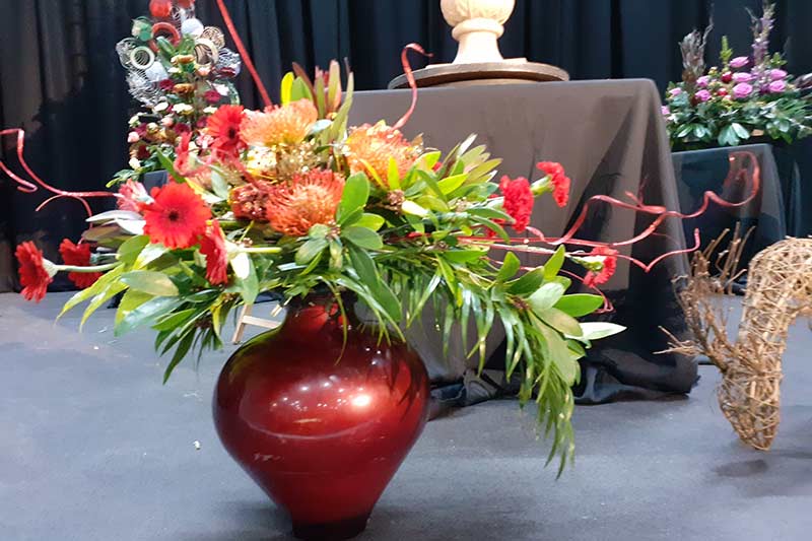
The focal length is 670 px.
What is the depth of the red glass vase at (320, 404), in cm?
58.0
